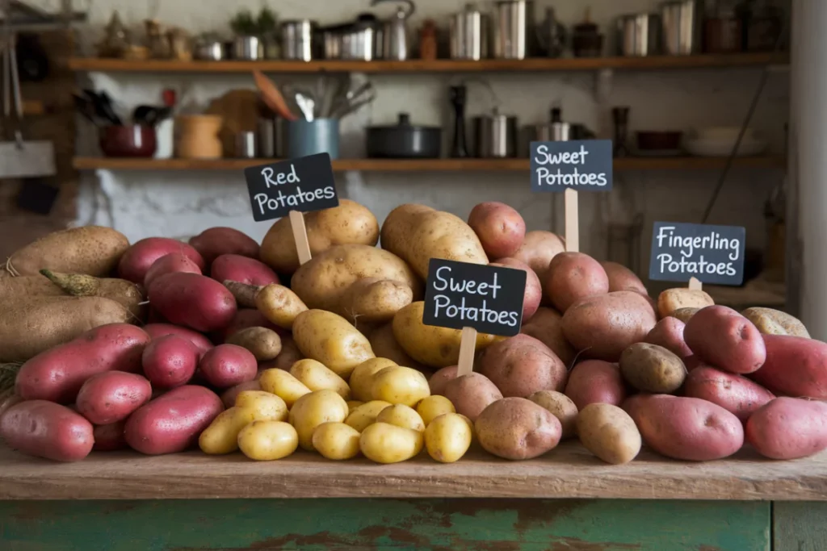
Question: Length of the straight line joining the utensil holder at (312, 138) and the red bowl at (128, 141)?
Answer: Just about 0.5 meters.

